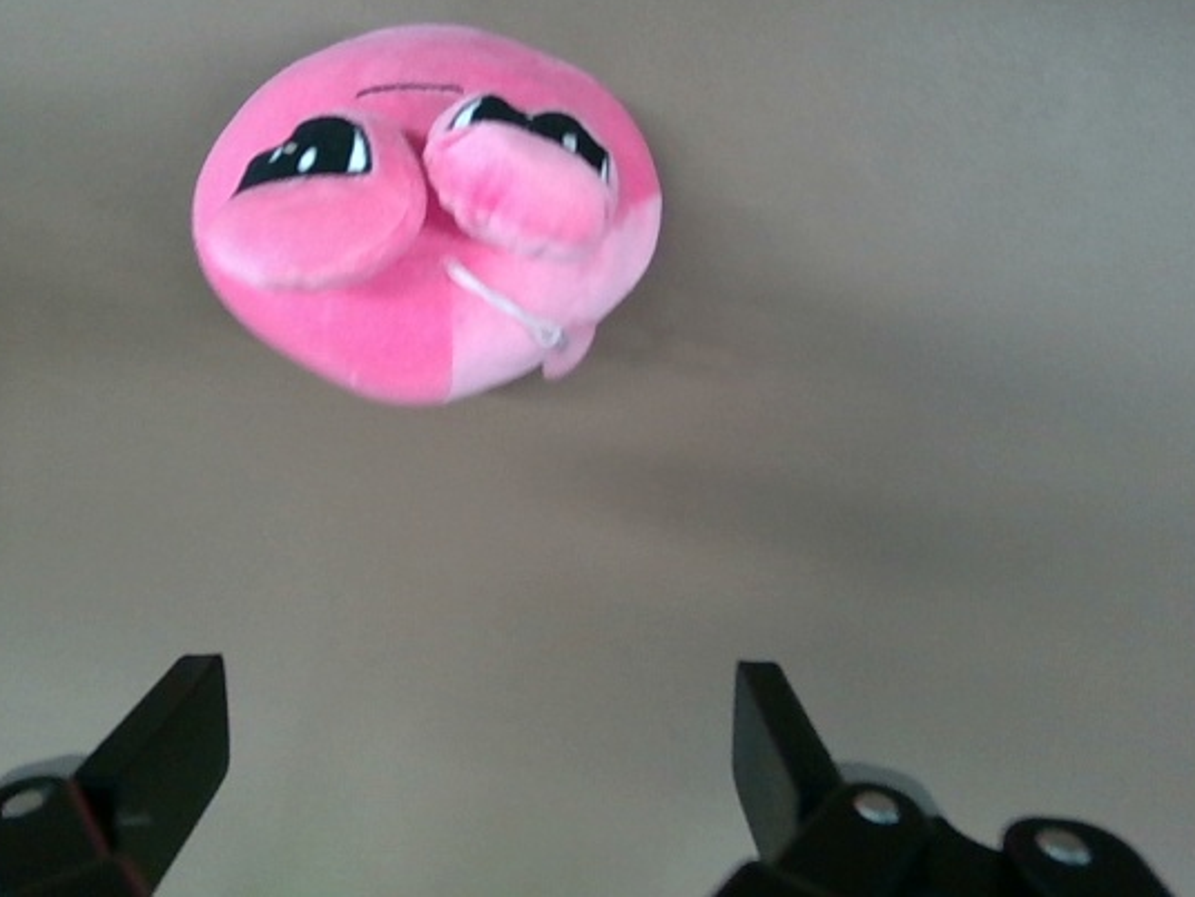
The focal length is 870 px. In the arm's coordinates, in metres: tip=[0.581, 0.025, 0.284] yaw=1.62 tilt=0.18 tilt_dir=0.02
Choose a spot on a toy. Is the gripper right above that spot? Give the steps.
Toy: at (509, 239)
Spot straight below the gripper: (522, 320)
Gap right in the picture ≈ 0.002 m
Gap up in the picture ≈ 0.070 m
Picture right, in the arm's axes = (cos(yaw), sin(yaw)) = (cos(1.62), sin(1.62)) = (-0.049, 0.999)
Picture up, in the arm's axes = (-sin(yaw), cos(yaw)) = (-0.999, -0.049)
Move = gap right × picture right + gap up × picture up = 0.002 × (-0.049, 0.999) + 0.070 × (-0.999, -0.049) = (-0.070, -0.001) m
Target = tip + move = (0.581, 0.025) + (-0.070, -0.001) = (0.511, 0.024) m
Length of the move = √((-0.070)² + (-0.001)²) = 0.070 m
Lined up (within 0.02 m)? 0.070 ≥ 0.02, so no
